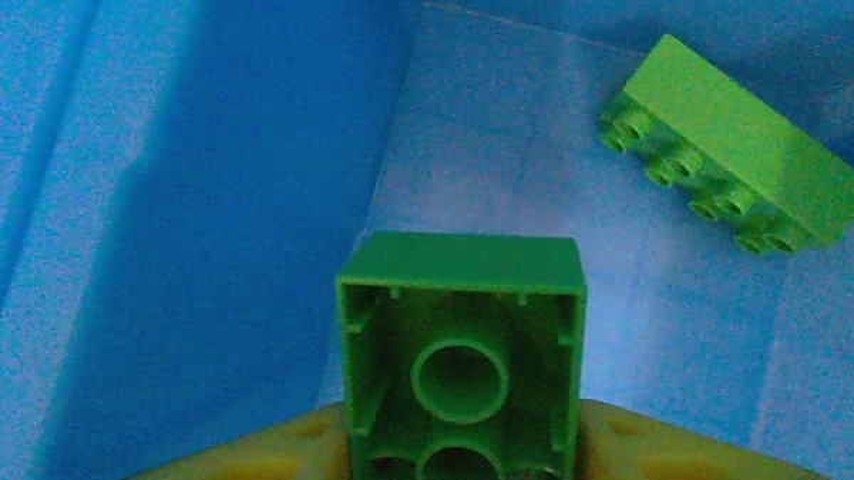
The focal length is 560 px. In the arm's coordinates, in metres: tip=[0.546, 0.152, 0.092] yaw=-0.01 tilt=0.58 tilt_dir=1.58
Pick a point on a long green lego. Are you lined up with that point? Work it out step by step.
Long green lego: at (463, 324)
Where the gripper would land: (465, 429)
Error right in the picture ~ 0.000 m
Error up in the picture ~ 0.019 m
Picture right, in the arm's axes = (cos(yaw), sin(yaw)) = (cos(-0.01), sin(-0.01)) = (1.000, -0.010)
Picture up, in the arm's axes = (-sin(yaw), cos(yaw)) = (0.010, 1.000)
Move = error right * picture right + error up * picture up = 0.000 * (1.000, -0.010) + 0.019 * (0.010, 1.000) = (0.000, 0.019) m
Goal = tip + move = (0.546, 0.152) + (0.000, 0.019) = (0.546, 0.171) m
Length of the move = sqrt(0.000**2 + 0.019**2) = 0.019 m
Lined up (within 0.02 m)? 0.019 < 0.02, so yes
